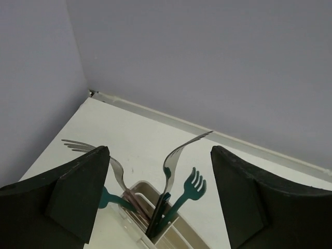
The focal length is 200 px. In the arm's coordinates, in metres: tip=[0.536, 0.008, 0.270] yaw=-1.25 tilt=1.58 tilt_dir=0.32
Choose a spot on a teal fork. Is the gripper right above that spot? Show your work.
Teal fork: pixel (191, 188)
Spot straight below the gripper: (149, 206)
Offset right in the image ≈ 0.040 m
Offset up in the image ≈ 0.000 m
Image right, in the arm's axes = (cos(yaw), sin(yaw)) = (cos(-1.25), sin(-1.25)) = (0.315, -0.949)
Image up, in the arm's axes = (-sin(yaw), cos(yaw)) = (0.949, 0.315)
Move = offset right * image right + offset up * image up = 0.040 * (0.315, -0.949) + 0.000 * (0.949, 0.315) = (0.013, -0.038) m
New position = tip + move = (0.536, 0.008) + (0.013, -0.038) = (0.549, -0.030) m
Length of the move = sqrt(0.013^2 + (-0.038)^2) = 0.040 m
Lined up (within 0.02 m)? 0.040 >= 0.02, so no
